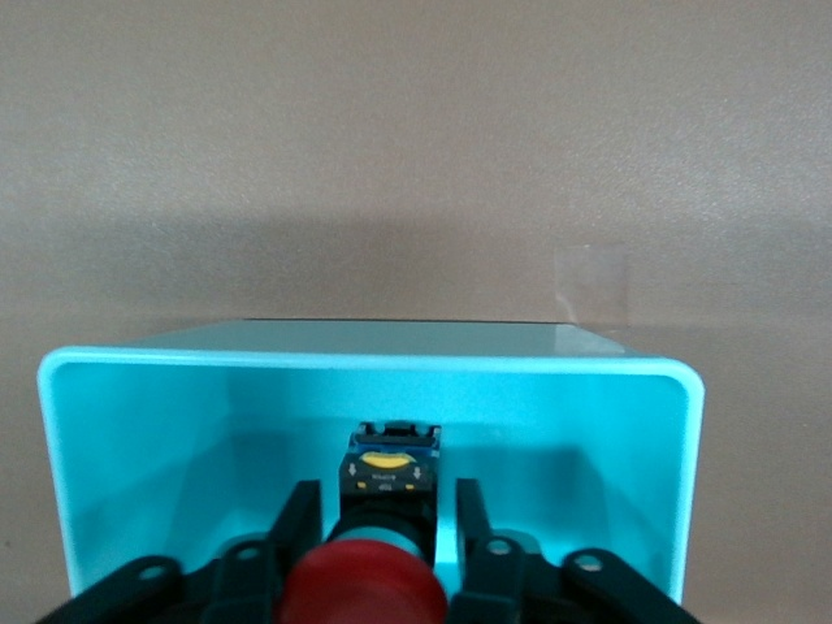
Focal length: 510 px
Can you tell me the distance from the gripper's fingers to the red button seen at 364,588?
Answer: Around 2.3in to the red button seen at 364,588.
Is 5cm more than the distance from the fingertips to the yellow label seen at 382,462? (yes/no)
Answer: Yes.
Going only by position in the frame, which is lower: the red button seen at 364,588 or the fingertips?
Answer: The red button seen at 364,588 is lower in the frame.
